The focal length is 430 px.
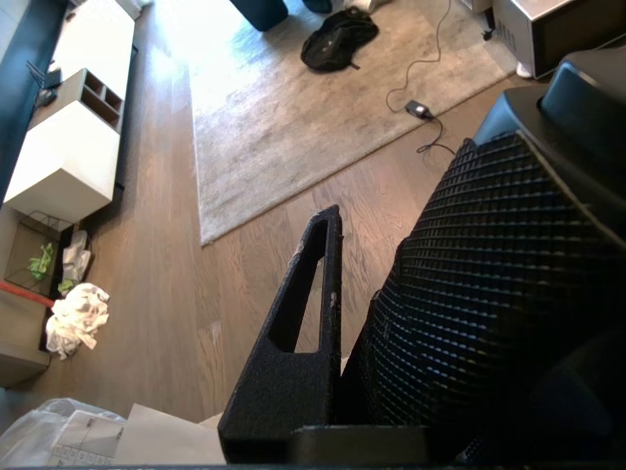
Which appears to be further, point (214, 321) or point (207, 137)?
point (207, 137)

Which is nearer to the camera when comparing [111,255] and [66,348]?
[66,348]

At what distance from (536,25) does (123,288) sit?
7.107 feet

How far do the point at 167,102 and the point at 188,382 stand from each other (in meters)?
2.027

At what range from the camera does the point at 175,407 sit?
167.6 centimetres

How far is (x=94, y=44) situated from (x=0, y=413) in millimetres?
2371

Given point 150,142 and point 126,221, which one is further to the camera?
point 150,142

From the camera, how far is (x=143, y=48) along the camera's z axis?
3.616m

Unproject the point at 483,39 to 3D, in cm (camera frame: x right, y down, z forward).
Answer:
(77.7, -88.8, 183.5)

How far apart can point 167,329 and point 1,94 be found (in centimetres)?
196.3

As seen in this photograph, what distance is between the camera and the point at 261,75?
2.592 m

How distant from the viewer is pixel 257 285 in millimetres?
1790

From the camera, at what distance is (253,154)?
2243 mm

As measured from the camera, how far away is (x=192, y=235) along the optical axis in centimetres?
215.8

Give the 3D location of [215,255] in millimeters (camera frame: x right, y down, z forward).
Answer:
(-446, 95, 2001)

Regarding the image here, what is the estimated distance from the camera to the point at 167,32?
3555mm

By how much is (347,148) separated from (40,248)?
1.809 m

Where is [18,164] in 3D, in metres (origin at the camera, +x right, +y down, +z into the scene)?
(-1.624, -0.389, 2.469)

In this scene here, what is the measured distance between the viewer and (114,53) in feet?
10.598

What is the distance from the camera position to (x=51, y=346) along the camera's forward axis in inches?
84.59

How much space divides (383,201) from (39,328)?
1858 mm

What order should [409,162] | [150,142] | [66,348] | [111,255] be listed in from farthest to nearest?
1. [150,142]
2. [111,255]
3. [66,348]
4. [409,162]

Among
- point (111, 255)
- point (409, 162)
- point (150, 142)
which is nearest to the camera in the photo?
point (409, 162)
